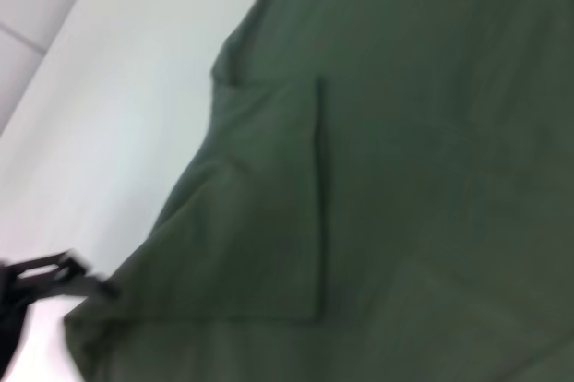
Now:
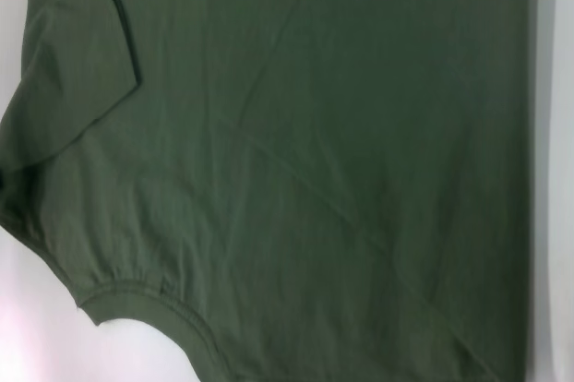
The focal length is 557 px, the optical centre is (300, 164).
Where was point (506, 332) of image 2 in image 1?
out of view
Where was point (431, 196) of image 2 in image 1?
out of view
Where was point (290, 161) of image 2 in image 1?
out of view
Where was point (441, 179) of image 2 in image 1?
out of view
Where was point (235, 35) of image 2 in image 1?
[484, 358]
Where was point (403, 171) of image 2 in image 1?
out of view
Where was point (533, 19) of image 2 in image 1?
out of view
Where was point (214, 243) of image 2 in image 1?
out of view
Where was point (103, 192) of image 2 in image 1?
out of view
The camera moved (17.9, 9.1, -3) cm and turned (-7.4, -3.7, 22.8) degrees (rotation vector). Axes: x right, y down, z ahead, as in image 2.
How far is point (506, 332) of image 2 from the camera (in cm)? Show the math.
In image 1: out of view, so can't triangulate
Depth ≈ 22.0 cm
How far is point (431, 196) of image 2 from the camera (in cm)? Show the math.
In image 1: out of view, so can't triangulate
Depth ≈ 24.1 cm
